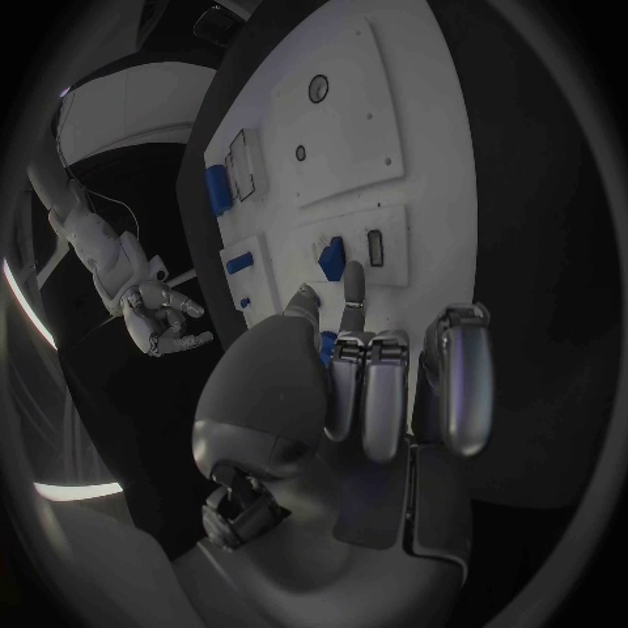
The surface at (280,185) sits deeper in the scene than the surface at (393,126), by 9.2 centimetres.
The estimated distance from the surface at (393,126) to the surface at (276,301) is 22.0 centimetres.
In camera coordinates, the surface at (276,301) has a depth of 25.8 centimetres.
The surface at (376,253) and the surface at (332,164) sit about 7.1 centimetres from each other.
Depth comparison of the surface at (169,189) and the surface at (376,253): the farther is the surface at (169,189).
The distance between the lens and the surface at (263,242) is 23.2 centimetres.
The surface at (332,164) appears at a camera distance of 12.9 centimetres.
